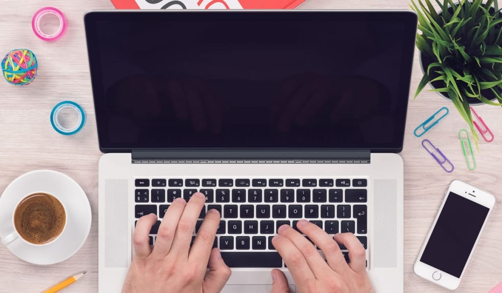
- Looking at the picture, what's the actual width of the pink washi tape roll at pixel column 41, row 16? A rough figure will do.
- 4 cm
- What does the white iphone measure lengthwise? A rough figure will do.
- 12 cm
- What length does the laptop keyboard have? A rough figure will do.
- 26 cm
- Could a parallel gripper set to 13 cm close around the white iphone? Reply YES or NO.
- YES
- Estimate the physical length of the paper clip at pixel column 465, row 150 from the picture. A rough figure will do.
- 5 cm
